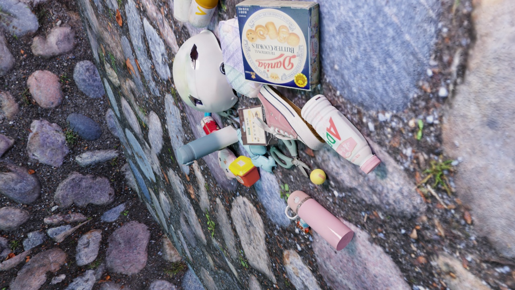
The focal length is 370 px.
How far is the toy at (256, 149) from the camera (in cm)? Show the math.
Edges: (239, 129), (266, 171)
True span across the line of sight: about 15.8 cm
Span in pixels = sqrt((266 - 239)^2 + (171 - 129)^2) = 50 px
Depth = focal length * true span / span in pixels = 370 * 15.8 / 50 = 116.9 cm
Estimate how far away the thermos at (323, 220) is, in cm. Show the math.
Edges: (287, 199), (350, 241)
True span across the line of sight: about 20.5 cm
Span in pixels = sqrt((350 - 287)^2 + (241 - 199)^2) = 76 px
Depth = focal length * true span / span in pixels = 370 * 20.5 / 76 = 99.8 cm
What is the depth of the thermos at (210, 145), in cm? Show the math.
Edges: (176, 159), (236, 131)
True span across the line of sight: about 22.1 cm
Span in pixels = sqrt((236 - 176)^2 + (159 - 131)^2) = 66 px
Depth = focal length * true span / span in pixels = 370 * 22.1 / 66 = 123.9 cm
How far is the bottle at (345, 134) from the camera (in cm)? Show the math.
Edges: (307, 101), (374, 168)
True span across the line of sight: about 20.3 cm
Span in pixels = sqrt((374 - 307)^2 + (168 - 101)^2) = 95 px
Depth = focal length * true span / span in pixels = 370 * 20.3 / 95 = 79.1 cm
